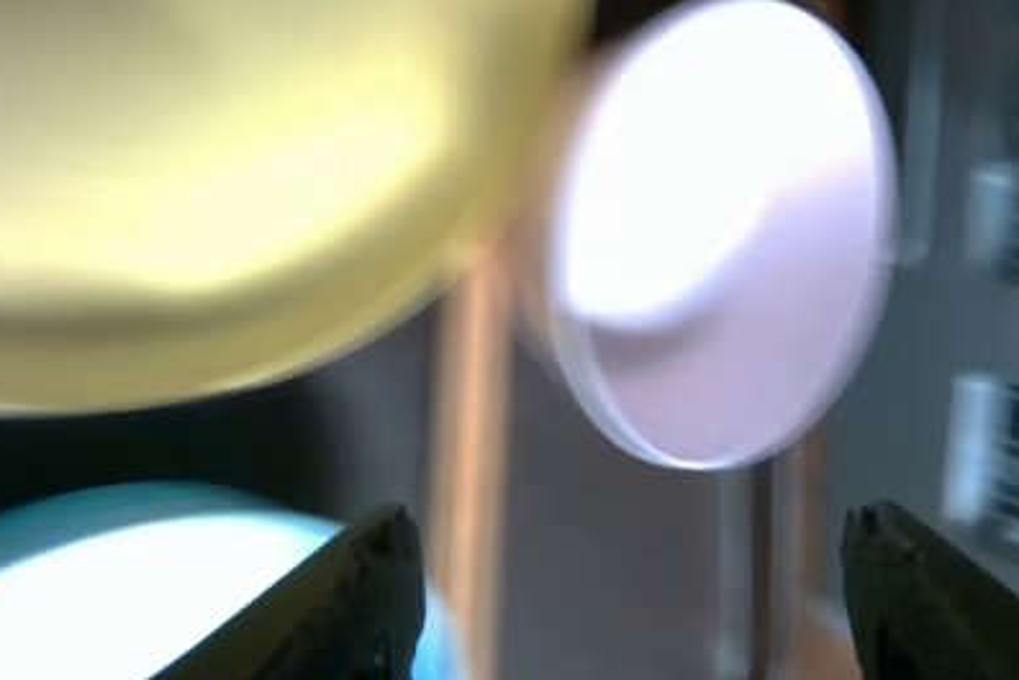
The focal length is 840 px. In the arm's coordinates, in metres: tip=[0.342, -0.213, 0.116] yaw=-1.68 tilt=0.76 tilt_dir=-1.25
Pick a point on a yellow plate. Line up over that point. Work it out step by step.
Yellow plate: pixel (196, 6)
Spot straight below the gripper: (304, 352)
Gap right in the image ≈ -0.012 m
Gap up in the image ≈ 0.069 m
Image right, in the arm's axes = (cos(yaw), sin(yaw)) = (cos(-1.68), sin(-1.68)) = (-0.109, -0.994)
Image up, in the arm's axes = (-sin(yaw), cos(yaw)) = (0.994, -0.109)
Move = gap right * image right + gap up * image up = -0.012 * (-0.109, -0.994) + 0.069 * (0.994, -0.109) = (0.070, 0.004) m
Goal = tip + move = (0.342, -0.213) + (0.070, 0.004) = (0.412, -0.209) m
Distance to move = sqrt(0.070^2 + 0.004^2) = 0.070 m
Lined up before moving (within 0.02 m)? 0.070 >= 0.02, so no
